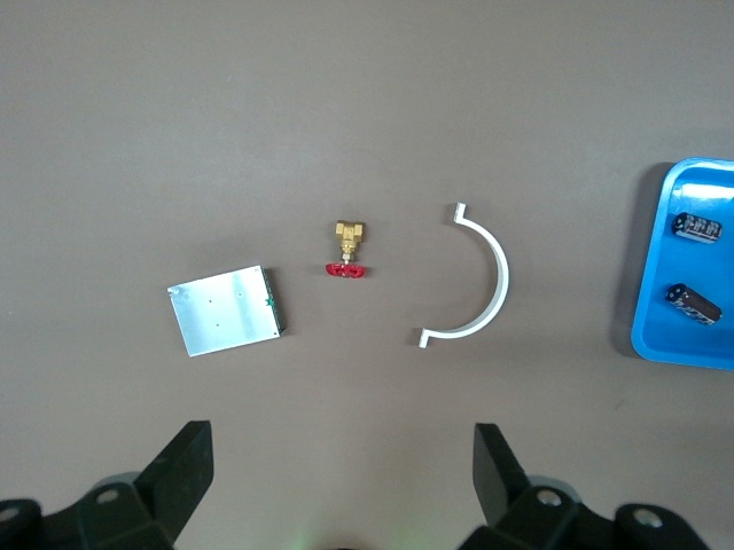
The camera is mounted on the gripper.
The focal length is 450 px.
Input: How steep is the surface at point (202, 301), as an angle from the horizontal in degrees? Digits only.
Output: 0
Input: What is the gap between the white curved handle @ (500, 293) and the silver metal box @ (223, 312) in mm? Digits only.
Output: 183
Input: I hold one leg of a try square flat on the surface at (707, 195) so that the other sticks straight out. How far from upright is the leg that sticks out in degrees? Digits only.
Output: 0
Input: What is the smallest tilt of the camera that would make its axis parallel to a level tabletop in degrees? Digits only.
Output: 81
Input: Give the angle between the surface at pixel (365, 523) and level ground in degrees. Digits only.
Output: 0
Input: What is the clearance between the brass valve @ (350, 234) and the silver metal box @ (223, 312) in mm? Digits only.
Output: 101
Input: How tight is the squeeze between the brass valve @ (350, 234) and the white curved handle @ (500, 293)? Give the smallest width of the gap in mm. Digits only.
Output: 113
